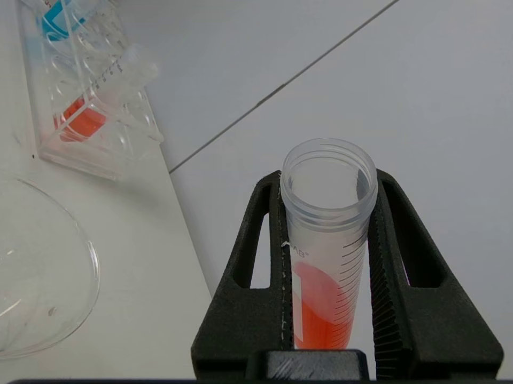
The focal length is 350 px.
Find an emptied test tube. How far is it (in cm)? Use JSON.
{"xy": [131, 71], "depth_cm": 29.1}
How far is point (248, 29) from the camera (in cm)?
48.3
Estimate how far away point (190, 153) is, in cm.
48.2
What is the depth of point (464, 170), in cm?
32.9
